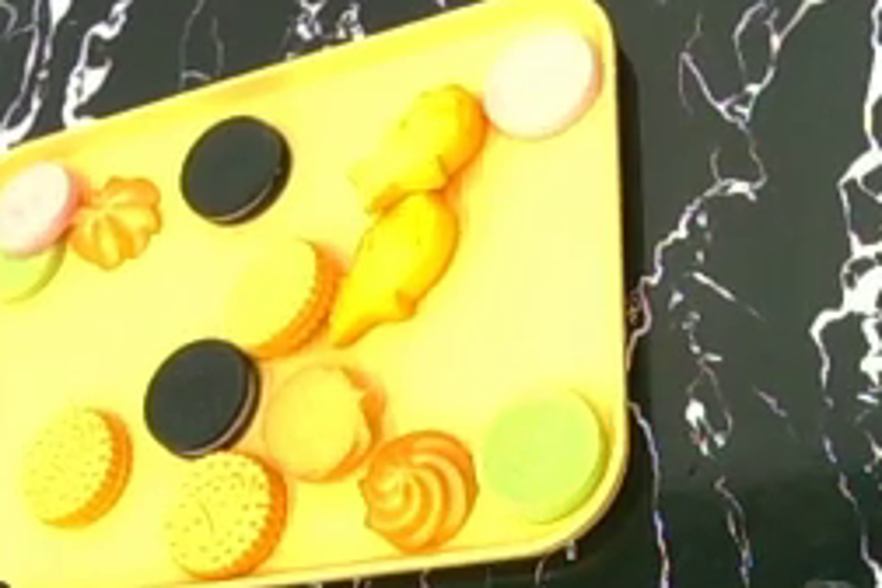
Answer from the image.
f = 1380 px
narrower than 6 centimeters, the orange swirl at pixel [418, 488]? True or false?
true

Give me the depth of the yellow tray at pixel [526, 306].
about 47.1 centimeters

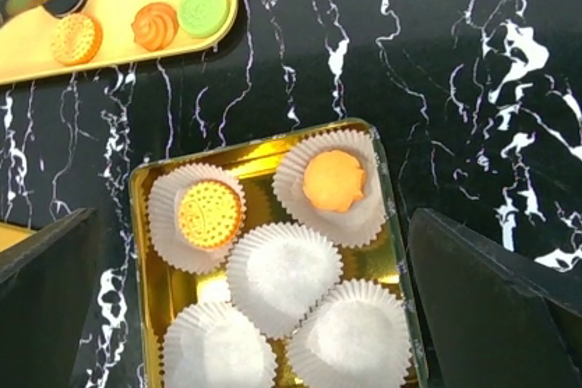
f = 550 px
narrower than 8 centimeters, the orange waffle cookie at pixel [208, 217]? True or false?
true

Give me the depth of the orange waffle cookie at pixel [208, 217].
about 39.1 centimeters

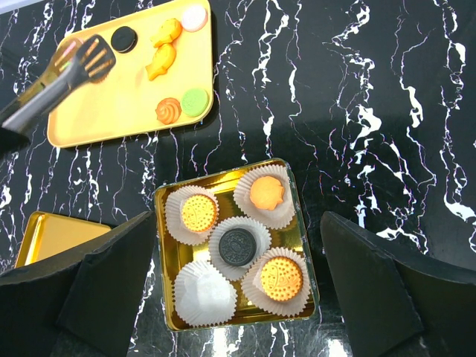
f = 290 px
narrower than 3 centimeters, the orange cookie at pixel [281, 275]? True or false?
false

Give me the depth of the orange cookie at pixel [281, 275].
about 33.2 centimeters

